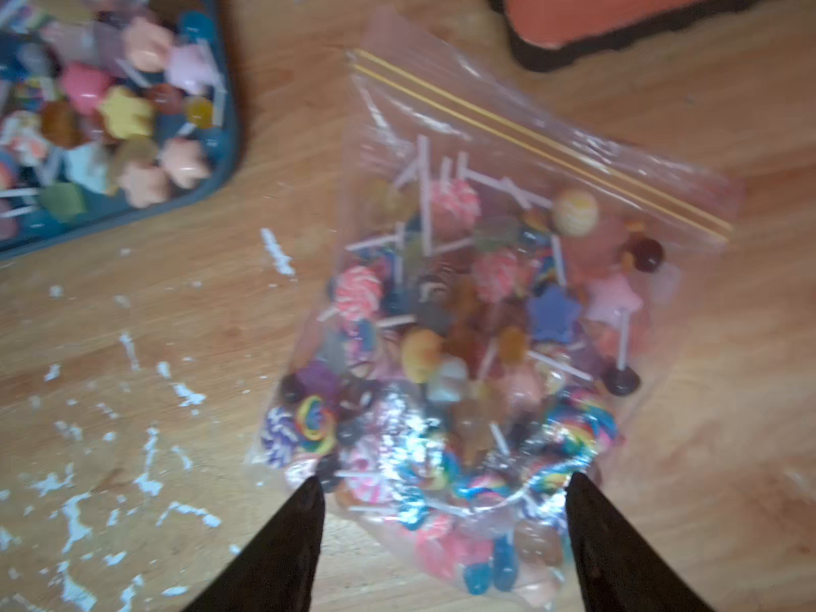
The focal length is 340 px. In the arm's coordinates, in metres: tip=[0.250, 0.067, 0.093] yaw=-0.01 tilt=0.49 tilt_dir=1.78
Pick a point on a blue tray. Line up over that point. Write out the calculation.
Blue tray: pixel (108, 214)
Where the gripper would land: (463, 424)
Error right in the image ≈ -0.201 m
Error up in the image ≈ 0.093 m
Image right, in the arm's axes = (cos(yaw), sin(yaw)) = (cos(-0.01), sin(-0.01)) = (1.000, -0.010)
Image up, in the arm's axes = (-sin(yaw), cos(yaw)) = (0.010, 1.000)
Move = error right * image right + error up * image up = -0.201 * (1.000, -0.010) + 0.093 * (0.010, 1.000) = (-0.200, 0.095) m
Goal = tip + move = (0.250, 0.067) + (-0.200, 0.095) = (0.050, 0.162) m
Length of the move = sqrt((-0.200)^2 + 0.095^2) = 0.221 m
Lined up to begin with (within 0.02 m)? 0.221 >= 0.02, so no
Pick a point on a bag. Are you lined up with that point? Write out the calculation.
Bag: pixel (531, 248)
Where the gripper would land: (463, 424)
Error right in the image ≈ 0.030 m
Error up in the image ≈ 0.073 m
Image right, in the arm's axes = (cos(yaw), sin(yaw)) = (cos(-0.01), sin(-0.01)) = (1.000, -0.010)
Image up, in the arm's axes = (-sin(yaw), cos(yaw)) = (0.010, 1.000)
Move = error right * image right + error up * image up = 0.030 * (1.000, -0.010) + 0.073 * (0.010, 1.000) = (0.031, 0.073) m
Goal = tip + move = (0.250, 0.067) + (0.031, 0.073) = (0.281, 0.140) m
Length of the move = sqrt(0.031^2 + 0.073^2) = 0.079 m
Lined up (within 0.02 m)? 0.079 >= 0.02, so no
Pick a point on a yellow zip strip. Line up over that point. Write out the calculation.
Yellow zip strip: pixel (357, 67)
Where the gripper would land: (463, 424)
Error right in the image ≈ -0.060 m
Error up in the image ≈ 0.164 m
Image right, in the arm's axes = (cos(yaw), sin(yaw)) = (cos(-0.01), sin(-0.01)) = (1.000, -0.010)
Image up, in the arm's axes = (-sin(yaw), cos(yaw)) = (0.010, 1.000)
Move = error right * image right + error up * image up = -0.060 * (1.000, -0.010) + 0.164 * (0.010, 1.000) = (-0.058, 0.165) m
Goal = tip + move = (0.250, 0.067) + (-0.058, 0.165) = (0.192, 0.232) m
Length of the move = sqrt((-0.058)^2 + 0.165^2) = 0.175 m
Lined up to begin with (within 0.02 m)? 0.175 >= 0.02, so no
